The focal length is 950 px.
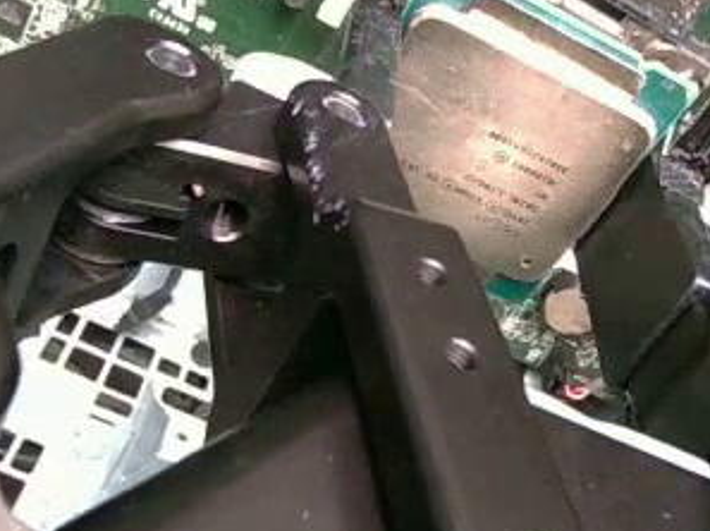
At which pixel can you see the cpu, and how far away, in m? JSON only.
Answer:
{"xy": [519, 151], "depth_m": 0.145}

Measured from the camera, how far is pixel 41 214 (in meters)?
0.09

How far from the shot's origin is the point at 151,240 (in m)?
0.11

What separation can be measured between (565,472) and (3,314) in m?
0.05

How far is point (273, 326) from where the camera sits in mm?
104

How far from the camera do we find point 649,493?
86 millimetres

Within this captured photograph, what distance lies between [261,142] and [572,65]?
0.05 meters

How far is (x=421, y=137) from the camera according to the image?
146 mm

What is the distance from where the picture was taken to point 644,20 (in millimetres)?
232

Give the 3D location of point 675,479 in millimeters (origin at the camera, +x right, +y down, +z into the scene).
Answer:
(30, 20, 89)

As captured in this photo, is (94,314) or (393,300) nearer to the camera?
(393,300)

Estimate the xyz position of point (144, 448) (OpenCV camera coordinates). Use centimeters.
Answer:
(-4.9, 4.3, 23.4)

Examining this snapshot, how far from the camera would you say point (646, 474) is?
88 mm

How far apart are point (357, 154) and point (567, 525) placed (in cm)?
5.0

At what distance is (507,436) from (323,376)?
20mm

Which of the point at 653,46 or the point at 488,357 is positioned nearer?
the point at 488,357

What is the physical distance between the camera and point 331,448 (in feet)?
0.25

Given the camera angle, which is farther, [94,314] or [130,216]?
[94,314]
